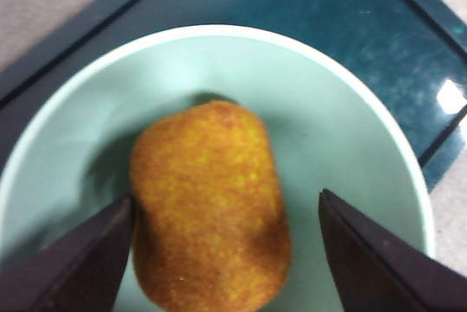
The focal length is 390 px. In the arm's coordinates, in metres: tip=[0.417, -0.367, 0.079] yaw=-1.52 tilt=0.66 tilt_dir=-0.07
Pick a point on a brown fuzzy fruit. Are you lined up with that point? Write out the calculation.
Brown fuzzy fruit: at (209, 203)
Spot straight below the gripper: (231, 202)
Gap right in the picture ≈ -0.007 m
Gap up in the picture ≈ -0.001 m
Picture right, in the arm's axes = (cos(yaw), sin(yaw)) = (cos(-1.52), sin(-1.52)) = (0.051, -0.999)
Picture up, in the arm's axes = (-sin(yaw), cos(yaw)) = (0.999, 0.051)
Move = gap right × picture right + gap up × picture up = -0.007 × (0.051, -0.999) + (-0.001) × (0.999, 0.051) = (-0.001, 0.007) m
Goal = tip + move = (0.417, -0.367) + (-0.001, 0.007) = (0.416, -0.360) m
Distance to move = √((-0.001)² + 0.007²) = 0.007 m
Lined up (within 0.02 m)? 0.007 < 0.02, so yes
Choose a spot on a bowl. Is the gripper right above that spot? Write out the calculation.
Bowl: at (230, 32)
Spot straight below the gripper: (231, 202)
Gap right in the picture ≈ -0.001 m
Gap up in the picture ≈ 0.052 m
Picture right, in the arm's axes = (cos(yaw), sin(yaw)) = (cos(-1.52), sin(-1.52)) = (0.051, -0.999)
Picture up, in the arm's axes = (-sin(yaw), cos(yaw)) = (0.999, 0.051)
Move = gap right × picture right + gap up × picture up = -0.001 × (0.051, -0.999) + 0.052 × (0.999, 0.051) = (0.052, 0.004) m
Goal = tip + move = (0.417, -0.367) + (0.052, 0.004) = (0.469, -0.363) m
Distance to move = √(0.052² + 0.004²) = 0.052 m
Lined up (within 0.02 m)? 0.052 ≥ 0.02, so no
